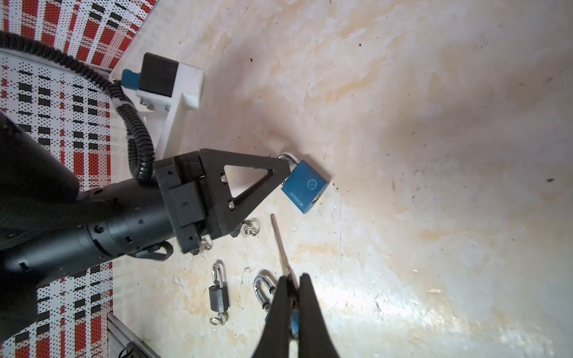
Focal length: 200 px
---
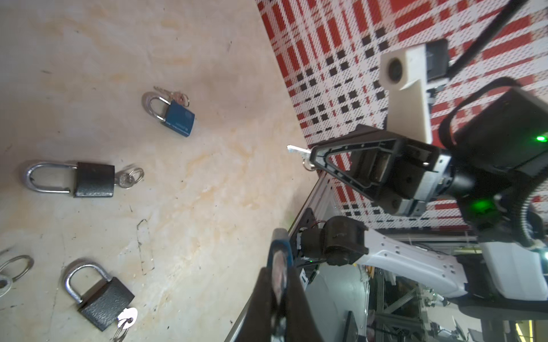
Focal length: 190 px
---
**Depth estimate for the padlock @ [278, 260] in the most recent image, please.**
90 millimetres.

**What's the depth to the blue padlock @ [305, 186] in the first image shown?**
195 millimetres.

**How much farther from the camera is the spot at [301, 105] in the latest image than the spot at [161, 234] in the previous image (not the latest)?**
497 millimetres.

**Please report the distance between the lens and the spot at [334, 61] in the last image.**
562 millimetres.

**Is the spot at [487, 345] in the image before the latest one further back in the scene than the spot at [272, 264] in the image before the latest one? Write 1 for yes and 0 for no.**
0

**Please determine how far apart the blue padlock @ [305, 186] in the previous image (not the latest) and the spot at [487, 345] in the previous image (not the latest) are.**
160 millimetres.

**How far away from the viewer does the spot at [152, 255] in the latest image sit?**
226 millimetres.

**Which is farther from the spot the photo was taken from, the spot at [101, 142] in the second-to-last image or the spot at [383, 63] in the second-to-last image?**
The spot at [101, 142] in the second-to-last image.

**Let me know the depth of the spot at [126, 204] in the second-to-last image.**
151 millimetres.

